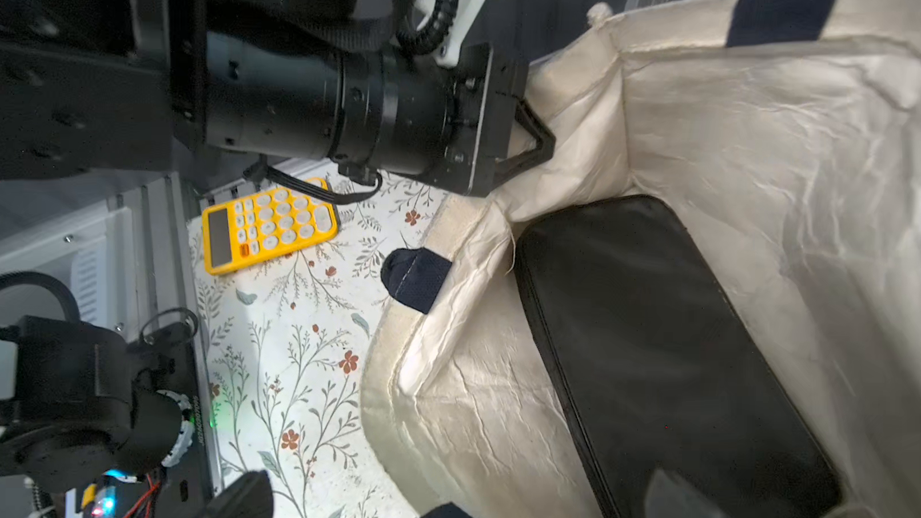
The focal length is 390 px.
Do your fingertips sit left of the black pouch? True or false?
true
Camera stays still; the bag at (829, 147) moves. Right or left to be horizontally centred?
left
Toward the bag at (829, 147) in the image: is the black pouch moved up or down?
up
